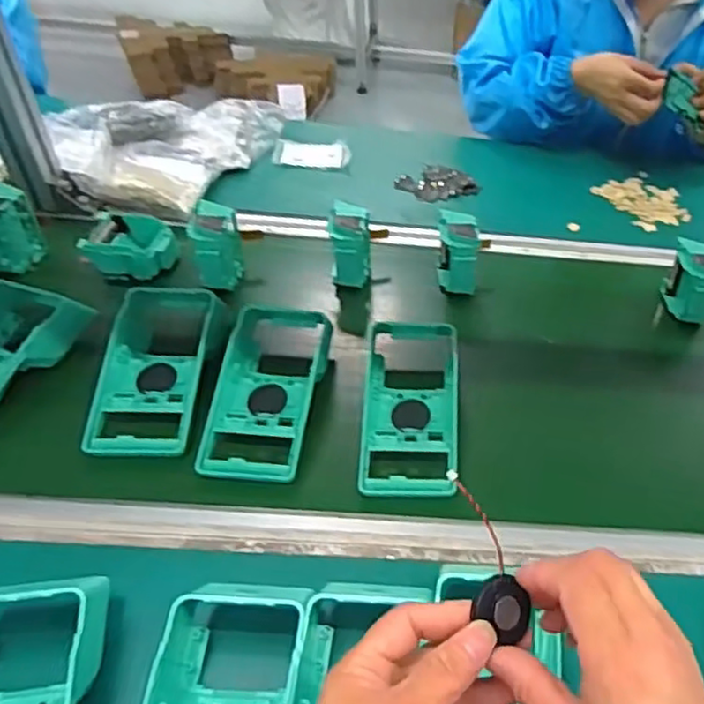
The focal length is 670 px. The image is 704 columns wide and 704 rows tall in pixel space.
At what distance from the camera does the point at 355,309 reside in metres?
0.782

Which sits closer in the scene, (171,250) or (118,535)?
(118,535)

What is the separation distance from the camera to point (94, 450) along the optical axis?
60.6 centimetres

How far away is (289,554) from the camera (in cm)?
51.5

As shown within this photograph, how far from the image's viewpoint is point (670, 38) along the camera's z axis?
3.109 feet

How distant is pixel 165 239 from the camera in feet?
2.672

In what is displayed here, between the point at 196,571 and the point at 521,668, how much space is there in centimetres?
29.4

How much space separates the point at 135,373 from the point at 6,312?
0.166 metres

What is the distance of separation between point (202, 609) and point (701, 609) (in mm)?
352

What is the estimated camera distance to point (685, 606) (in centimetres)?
44.4

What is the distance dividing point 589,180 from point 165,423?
0.684 meters

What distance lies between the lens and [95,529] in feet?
1.852

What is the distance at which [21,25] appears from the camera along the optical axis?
1.217 meters

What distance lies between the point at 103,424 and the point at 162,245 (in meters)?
0.257

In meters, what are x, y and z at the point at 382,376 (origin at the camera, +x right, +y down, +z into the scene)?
(0.035, 0.025, 0.654)

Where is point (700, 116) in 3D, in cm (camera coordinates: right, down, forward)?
(49.0, -33.1, 87.8)

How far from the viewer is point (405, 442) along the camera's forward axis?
1.878 ft

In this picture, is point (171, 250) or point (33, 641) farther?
point (171, 250)

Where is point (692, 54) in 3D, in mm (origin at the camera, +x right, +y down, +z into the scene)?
(517, -451, 954)

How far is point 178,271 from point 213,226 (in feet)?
0.321
